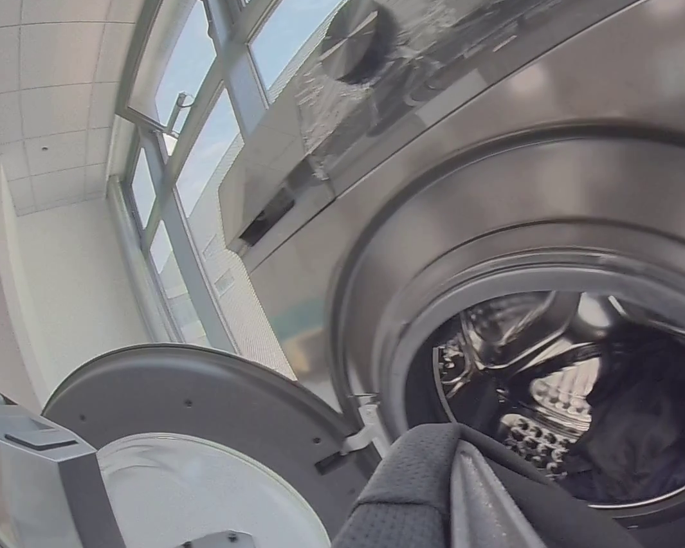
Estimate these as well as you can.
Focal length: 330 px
nearer the camera? the drum at column 537, row 376 or point column 676, row 390 Answer: point column 676, row 390
So how far away from us is point column 177, row 69 in this picture? Report lengths in cm. Leave out the unit. Answer: 209.9
How far is point column 635, row 511 from me, looking through this camera? Report lengths in cm. Leave out the unit. Answer: 20.4
Can you tell how far point column 193, row 124 is from the camera? Report lengths in cm. Leave out the unit. Answer: 209.8
How far does point column 633, row 321 lie from the point of view of this shot? Report lengths in cm. Leave out the unit. Answer: 34.3
which one is more distant point column 193, row 150 or point column 561, row 143 Answer: point column 193, row 150
